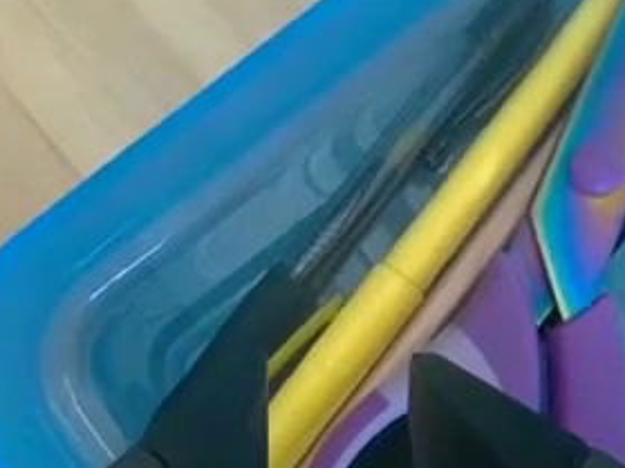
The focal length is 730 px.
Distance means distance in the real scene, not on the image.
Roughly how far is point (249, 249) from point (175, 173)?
0.023m

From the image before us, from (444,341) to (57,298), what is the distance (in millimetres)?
75

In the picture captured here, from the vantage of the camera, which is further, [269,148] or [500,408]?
[269,148]

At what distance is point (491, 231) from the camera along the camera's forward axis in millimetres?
141

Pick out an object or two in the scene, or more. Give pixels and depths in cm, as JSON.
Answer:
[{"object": "box", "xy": [34, 357], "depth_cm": 13.7}]

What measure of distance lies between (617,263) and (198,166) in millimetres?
85

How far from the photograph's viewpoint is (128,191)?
0.132m

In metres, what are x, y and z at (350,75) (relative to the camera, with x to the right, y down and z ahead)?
(0.008, -0.033, 0.154)

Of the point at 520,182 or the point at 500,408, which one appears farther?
the point at 520,182

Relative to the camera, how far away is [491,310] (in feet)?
0.419

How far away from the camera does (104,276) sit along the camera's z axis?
0.145 metres

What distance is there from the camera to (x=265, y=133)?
14.8 cm

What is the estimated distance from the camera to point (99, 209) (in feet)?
0.428

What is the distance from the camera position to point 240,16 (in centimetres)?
15.9

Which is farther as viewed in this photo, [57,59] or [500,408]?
[57,59]

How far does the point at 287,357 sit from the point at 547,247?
0.171ft

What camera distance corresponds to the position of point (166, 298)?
0.148 m

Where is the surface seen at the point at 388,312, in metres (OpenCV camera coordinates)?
(0.014, 0.015, 0.136)
